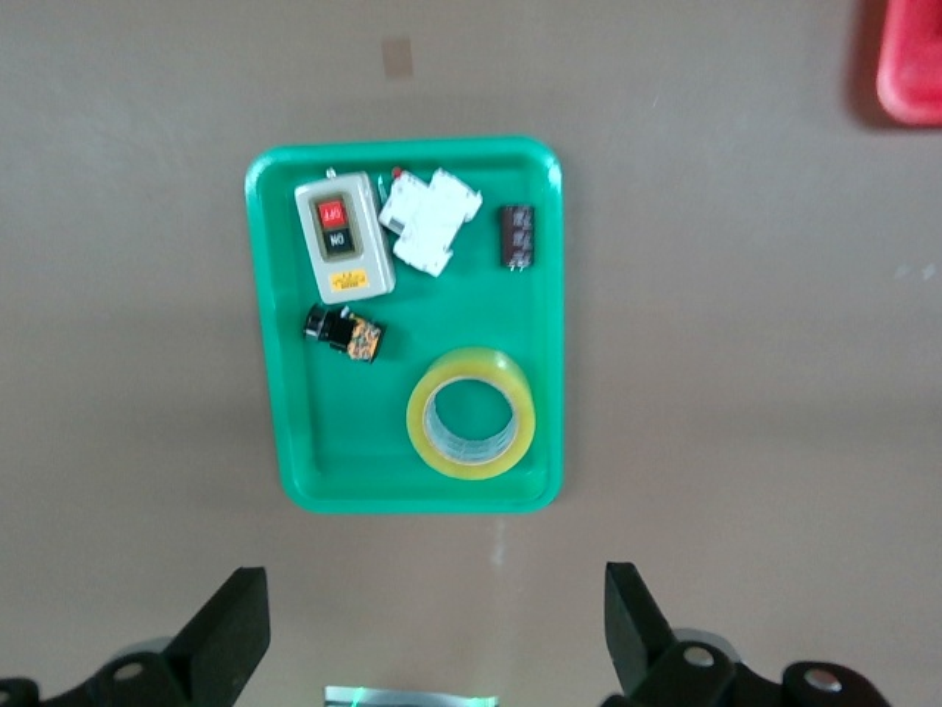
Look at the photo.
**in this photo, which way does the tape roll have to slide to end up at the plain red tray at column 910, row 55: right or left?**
right

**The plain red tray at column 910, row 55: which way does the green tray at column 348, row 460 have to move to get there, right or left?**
right

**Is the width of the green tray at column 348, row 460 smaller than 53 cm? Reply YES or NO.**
YES

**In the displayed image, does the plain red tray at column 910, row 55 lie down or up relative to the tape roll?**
up

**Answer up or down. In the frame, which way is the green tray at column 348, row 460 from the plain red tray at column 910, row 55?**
down

